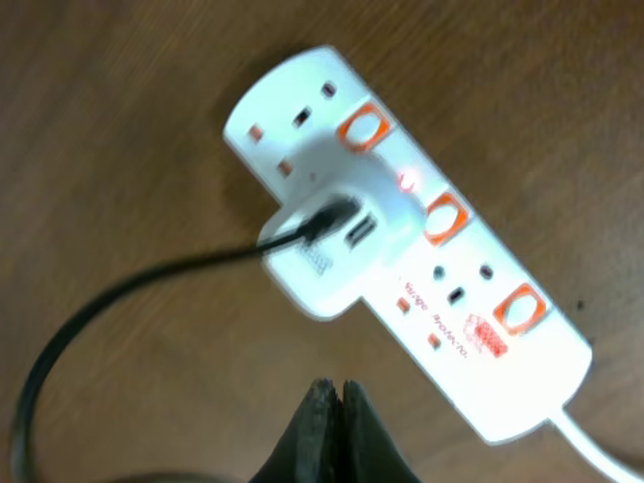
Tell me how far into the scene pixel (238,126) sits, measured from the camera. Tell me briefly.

0.213 metres, roughly.

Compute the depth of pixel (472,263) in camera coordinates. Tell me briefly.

0.193 metres, roughly.

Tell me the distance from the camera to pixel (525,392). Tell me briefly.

Estimated at 0.196 metres.

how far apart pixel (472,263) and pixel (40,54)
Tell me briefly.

Roughly 0.278 metres in a straight line.

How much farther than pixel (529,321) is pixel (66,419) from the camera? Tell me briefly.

Estimated 0.123 metres.

